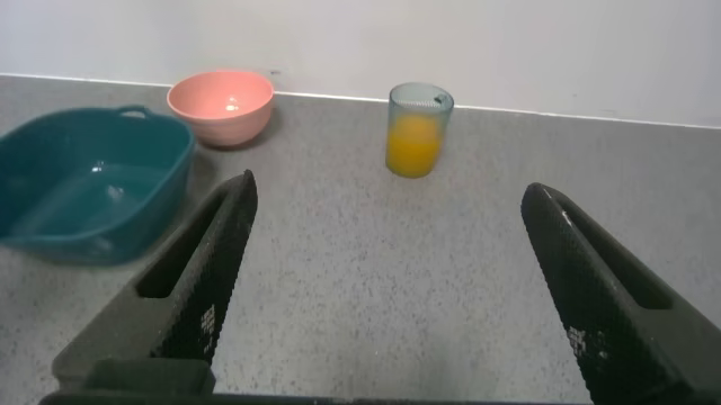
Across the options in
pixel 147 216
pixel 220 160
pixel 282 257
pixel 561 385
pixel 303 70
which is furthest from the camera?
pixel 303 70

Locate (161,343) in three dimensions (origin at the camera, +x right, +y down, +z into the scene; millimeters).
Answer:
(-36, 25, 66)

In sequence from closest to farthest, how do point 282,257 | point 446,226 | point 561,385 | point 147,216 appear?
point 561,385
point 147,216
point 282,257
point 446,226

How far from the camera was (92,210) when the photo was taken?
0.439 m

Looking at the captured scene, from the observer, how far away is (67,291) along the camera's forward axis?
362mm

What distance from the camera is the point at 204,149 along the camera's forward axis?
0.549 m

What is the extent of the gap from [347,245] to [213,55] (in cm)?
45.3

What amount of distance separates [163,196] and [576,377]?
43.6 cm

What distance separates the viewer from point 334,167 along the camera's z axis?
53.4 centimetres

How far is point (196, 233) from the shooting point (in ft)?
0.304

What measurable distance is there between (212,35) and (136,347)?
67.7 cm

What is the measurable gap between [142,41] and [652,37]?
2.816 ft

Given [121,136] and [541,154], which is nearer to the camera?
[121,136]

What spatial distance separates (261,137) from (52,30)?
0.432 meters

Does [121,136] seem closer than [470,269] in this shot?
No

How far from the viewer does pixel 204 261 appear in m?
0.084

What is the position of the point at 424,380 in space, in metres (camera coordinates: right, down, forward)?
(0.058, 0.153, 0.320)

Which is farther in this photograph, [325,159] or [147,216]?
[325,159]

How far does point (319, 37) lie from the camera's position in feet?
2.026

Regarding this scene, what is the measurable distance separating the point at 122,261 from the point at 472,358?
369mm

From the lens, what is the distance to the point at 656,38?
1.933ft

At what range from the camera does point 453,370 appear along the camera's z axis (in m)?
0.328

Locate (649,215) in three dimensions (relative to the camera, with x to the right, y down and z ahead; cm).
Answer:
(39.9, 1.2, 49.6)
